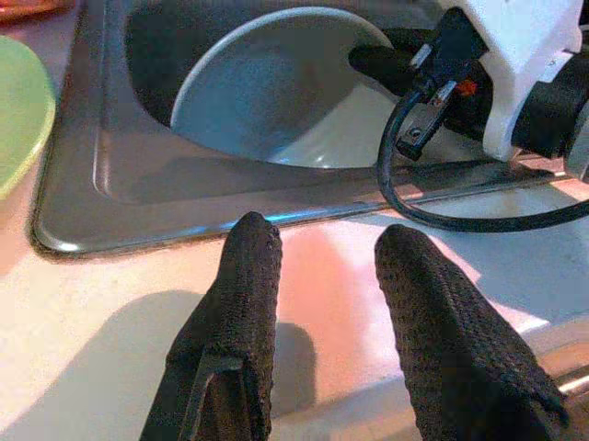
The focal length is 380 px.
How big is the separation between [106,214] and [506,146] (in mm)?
177

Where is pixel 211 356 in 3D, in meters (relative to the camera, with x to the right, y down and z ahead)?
(-0.014, 0.021, 0.060)

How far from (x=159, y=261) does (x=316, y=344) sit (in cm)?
6.4

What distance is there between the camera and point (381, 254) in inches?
3.82

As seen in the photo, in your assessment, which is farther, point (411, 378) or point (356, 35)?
point (356, 35)

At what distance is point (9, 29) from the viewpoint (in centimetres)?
25.4

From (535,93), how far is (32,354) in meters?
0.205

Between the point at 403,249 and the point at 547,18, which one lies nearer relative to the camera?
the point at 403,249

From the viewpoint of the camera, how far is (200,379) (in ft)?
0.189

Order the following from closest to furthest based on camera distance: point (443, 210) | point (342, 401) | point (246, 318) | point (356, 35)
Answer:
point (246, 318), point (342, 401), point (443, 210), point (356, 35)

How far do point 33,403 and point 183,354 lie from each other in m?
0.074

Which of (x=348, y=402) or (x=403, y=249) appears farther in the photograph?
(x=348, y=402)

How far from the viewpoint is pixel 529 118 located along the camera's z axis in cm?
15.7

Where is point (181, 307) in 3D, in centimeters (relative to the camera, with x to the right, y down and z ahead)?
(-4.0, 2.8, 12.8)

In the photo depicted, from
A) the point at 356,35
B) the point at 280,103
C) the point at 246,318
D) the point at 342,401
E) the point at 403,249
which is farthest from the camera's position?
the point at 280,103

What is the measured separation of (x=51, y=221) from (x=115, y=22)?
238mm

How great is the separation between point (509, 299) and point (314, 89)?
184 mm

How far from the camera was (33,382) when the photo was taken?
107mm

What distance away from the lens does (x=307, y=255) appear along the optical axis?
150 millimetres

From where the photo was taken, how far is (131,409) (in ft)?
0.351

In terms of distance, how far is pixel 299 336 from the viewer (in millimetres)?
128

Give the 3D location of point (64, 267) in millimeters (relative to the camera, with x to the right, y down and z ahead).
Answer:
(-82, 14, 130)

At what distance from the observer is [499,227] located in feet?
0.548
